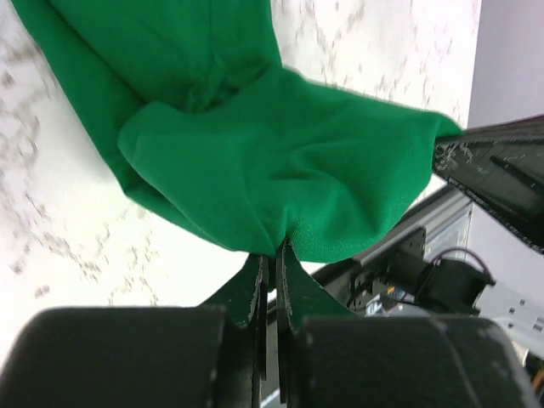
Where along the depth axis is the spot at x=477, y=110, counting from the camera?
Roughly 25.1 inches.
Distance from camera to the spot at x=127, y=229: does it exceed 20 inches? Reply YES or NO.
NO
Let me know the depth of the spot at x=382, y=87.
I'd estimate 17.0 inches.
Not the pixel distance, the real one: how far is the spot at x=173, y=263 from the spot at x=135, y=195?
That's roughly 3.6 inches.
